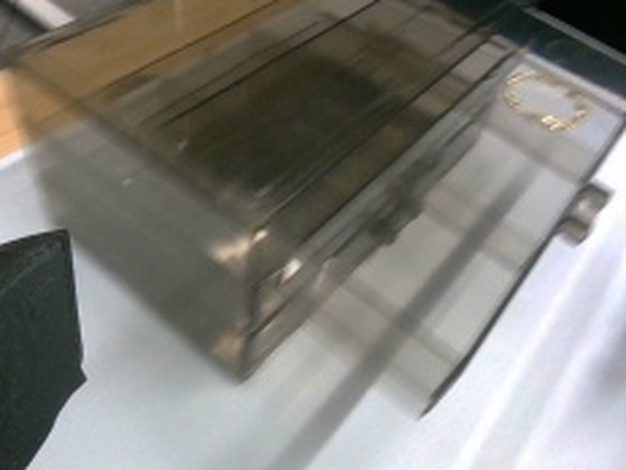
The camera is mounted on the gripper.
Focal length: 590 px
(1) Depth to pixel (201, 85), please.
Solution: 0.301 m
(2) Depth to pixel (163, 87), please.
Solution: 0.293 m
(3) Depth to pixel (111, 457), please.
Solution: 0.234 m
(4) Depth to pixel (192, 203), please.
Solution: 0.195 m
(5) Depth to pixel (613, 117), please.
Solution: 0.304 m
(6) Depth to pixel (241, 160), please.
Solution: 0.238 m
